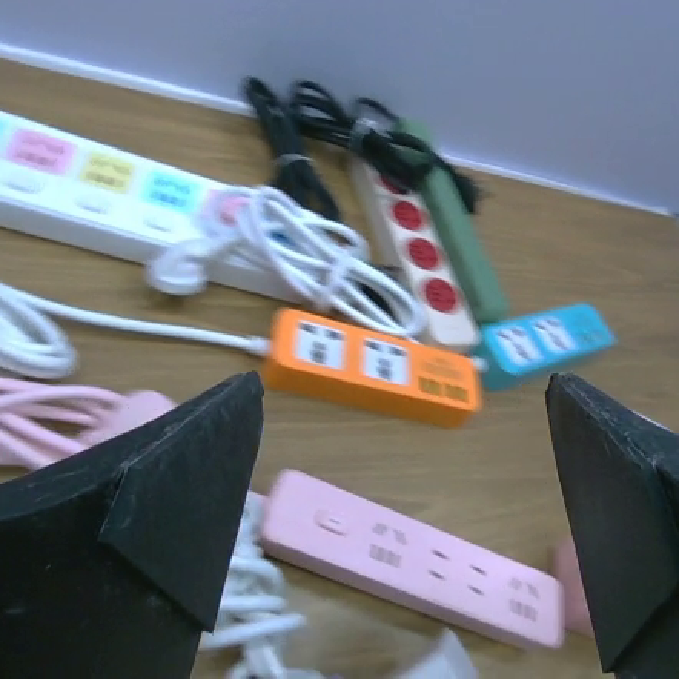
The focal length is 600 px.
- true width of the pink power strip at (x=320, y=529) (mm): 47
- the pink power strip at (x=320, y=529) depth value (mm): 338
